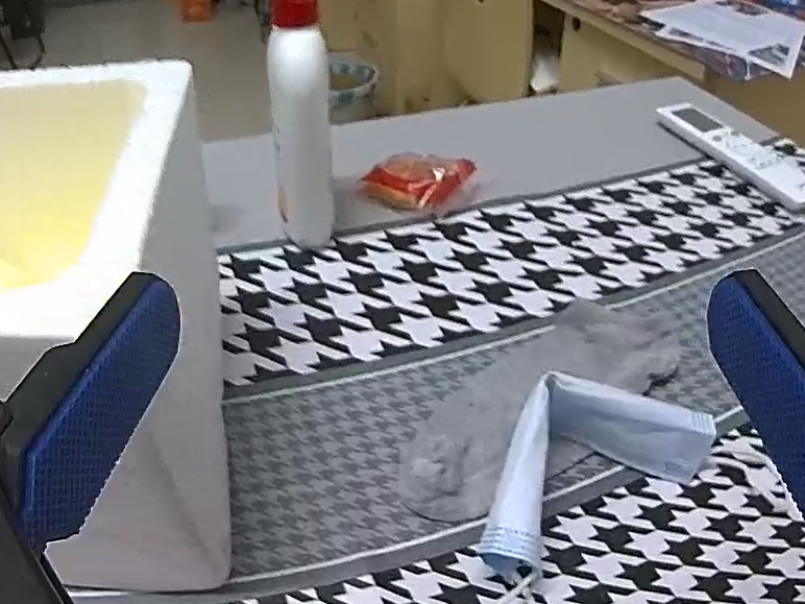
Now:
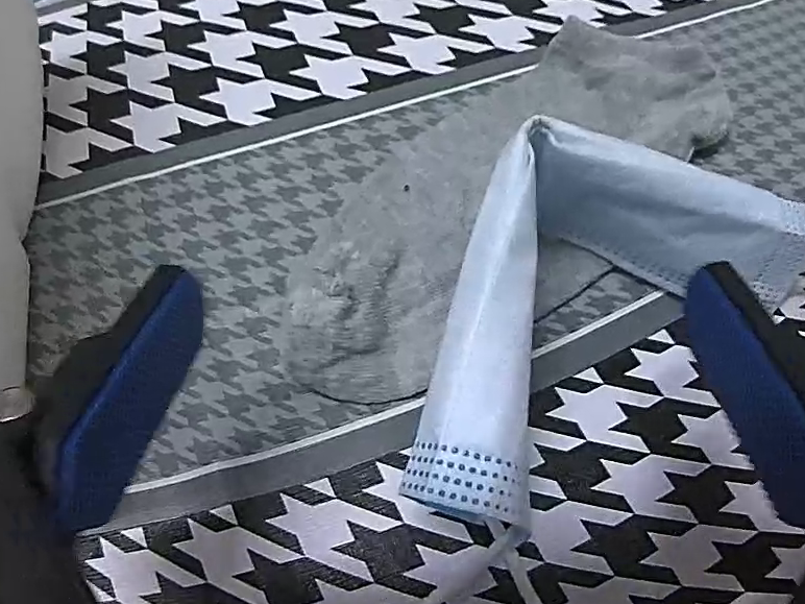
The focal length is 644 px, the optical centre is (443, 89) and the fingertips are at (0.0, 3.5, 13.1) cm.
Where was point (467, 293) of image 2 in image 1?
[512, 457]
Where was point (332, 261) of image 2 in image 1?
[431, 444]
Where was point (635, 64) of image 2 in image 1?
[617, 330]
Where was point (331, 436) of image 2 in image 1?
[429, 539]
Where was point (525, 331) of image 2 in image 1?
[540, 481]
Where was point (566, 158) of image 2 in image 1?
[567, 393]
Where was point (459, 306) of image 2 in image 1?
[507, 464]
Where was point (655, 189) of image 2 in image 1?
[620, 409]
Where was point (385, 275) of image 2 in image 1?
[462, 452]
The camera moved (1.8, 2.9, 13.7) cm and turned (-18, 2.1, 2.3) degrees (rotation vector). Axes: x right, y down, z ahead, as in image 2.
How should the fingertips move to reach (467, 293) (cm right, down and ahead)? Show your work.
In image 1: (512, 457)
Lens distortion: too large to triangulate
Estimated depth ≈ 12.4 cm
Right of the camera ≈ 0.5 cm
Down from the camera ≈ 4.1 cm
From the fingertips = (right, down, depth) - fingertips = (0.5, 4.1, 12.4) - (0.0, 3.5, 13.1) = (0.5, 0.6, -0.7) cm
Would closing now pinch that exact spot? yes
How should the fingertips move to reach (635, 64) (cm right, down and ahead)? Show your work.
In image 1: (617, 330)
Lens distortion: too large to triangulate
Estimated depth ≈ 22.1 cm
Right of the camera ≈ 6.8 cm
Down from the camera ≈ -0.9 cm
From the fingertips = (right, down, depth) - fingertips = (6.8, -0.9, 22.1) - (0.0, 3.5, 13.1) = (6.8, -4.4, 9.0) cm
Would closing now pinch that exact spot? no
